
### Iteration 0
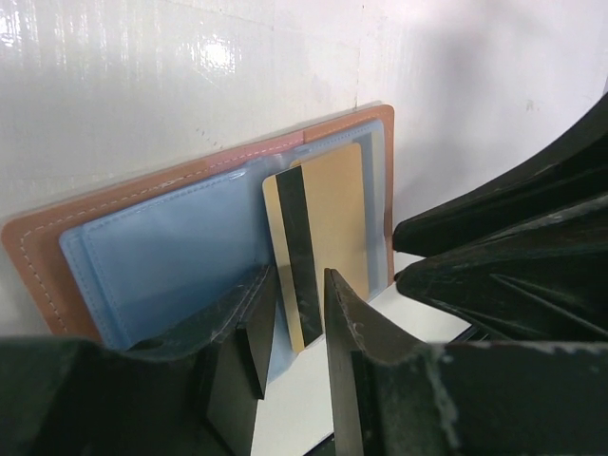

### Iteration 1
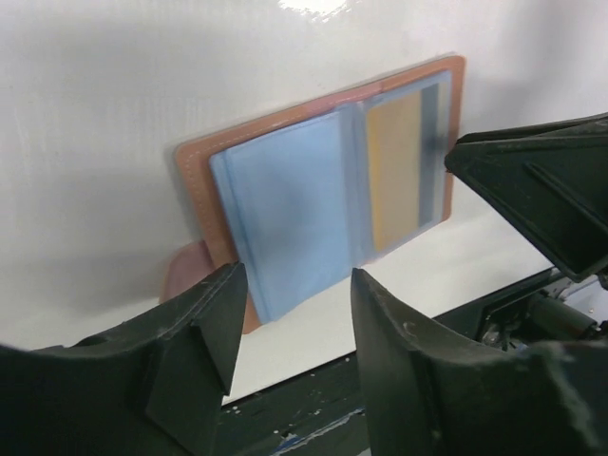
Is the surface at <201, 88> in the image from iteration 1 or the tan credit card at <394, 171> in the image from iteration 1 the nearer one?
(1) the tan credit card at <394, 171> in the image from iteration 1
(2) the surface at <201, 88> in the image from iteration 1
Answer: 2
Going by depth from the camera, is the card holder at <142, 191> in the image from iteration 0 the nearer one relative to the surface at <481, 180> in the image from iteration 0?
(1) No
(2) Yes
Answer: 2
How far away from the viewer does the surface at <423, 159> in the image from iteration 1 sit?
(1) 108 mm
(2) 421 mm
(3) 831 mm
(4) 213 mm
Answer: 4
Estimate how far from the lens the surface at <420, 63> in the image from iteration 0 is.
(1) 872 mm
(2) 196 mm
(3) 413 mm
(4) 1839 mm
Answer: 2
